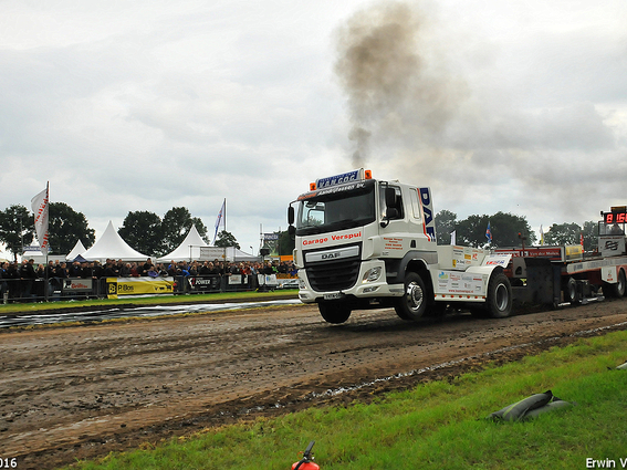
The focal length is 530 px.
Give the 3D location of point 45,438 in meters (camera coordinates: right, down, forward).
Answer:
(-2.33, 1.77, 4.54)

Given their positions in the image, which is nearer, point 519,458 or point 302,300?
point 519,458

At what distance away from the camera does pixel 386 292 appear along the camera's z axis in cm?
1079

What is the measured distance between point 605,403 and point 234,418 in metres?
3.35

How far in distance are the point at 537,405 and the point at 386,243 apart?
658 cm

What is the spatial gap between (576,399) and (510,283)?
1101cm

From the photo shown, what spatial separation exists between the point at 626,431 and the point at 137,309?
17.0 metres

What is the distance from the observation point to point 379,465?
3.60 metres

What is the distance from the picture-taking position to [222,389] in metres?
6.23

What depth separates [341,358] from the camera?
818cm

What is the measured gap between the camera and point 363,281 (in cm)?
1078

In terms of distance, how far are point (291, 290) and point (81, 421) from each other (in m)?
26.0

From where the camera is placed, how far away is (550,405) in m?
4.54

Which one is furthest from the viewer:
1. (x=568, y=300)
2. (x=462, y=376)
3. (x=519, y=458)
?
(x=568, y=300)

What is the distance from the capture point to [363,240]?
1084 centimetres

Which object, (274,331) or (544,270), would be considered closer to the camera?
(274,331)

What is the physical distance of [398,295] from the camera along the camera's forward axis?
11058mm

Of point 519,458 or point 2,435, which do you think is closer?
point 519,458

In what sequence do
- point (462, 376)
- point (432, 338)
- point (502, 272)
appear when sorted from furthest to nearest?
point (502, 272) > point (432, 338) > point (462, 376)

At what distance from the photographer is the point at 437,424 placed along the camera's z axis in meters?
4.49

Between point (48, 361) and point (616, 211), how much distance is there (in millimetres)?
22848

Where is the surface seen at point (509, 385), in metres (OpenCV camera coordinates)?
(2.15, 1.66, 5.85)

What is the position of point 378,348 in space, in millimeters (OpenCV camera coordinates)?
(1119, 1959, 9089)
